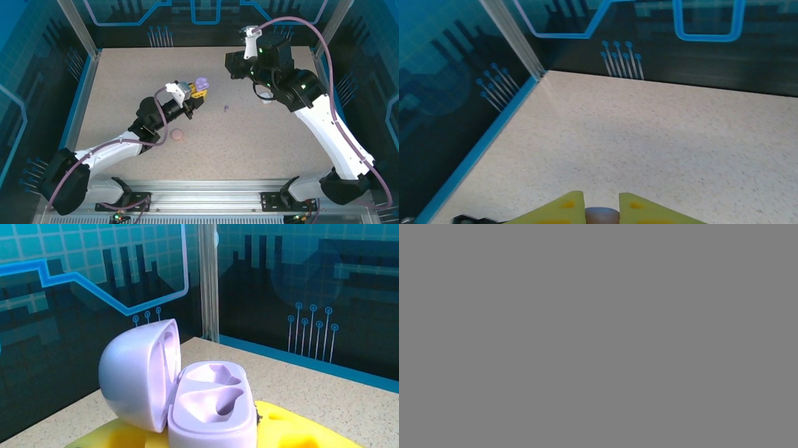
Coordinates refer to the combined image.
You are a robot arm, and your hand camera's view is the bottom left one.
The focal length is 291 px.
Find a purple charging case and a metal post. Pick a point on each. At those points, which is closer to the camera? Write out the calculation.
Purple charging case: at (212, 426), depth: about 5.9 cm
Metal post: at (207, 239), depth: about 81.4 cm
Compare the depths: 5.9 < 81.4
Answer: purple charging case
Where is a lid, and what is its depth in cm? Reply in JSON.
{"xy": [138, 374], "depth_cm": 5.9}
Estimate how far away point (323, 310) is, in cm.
69.7
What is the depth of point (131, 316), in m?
0.683
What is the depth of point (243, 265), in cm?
79.6
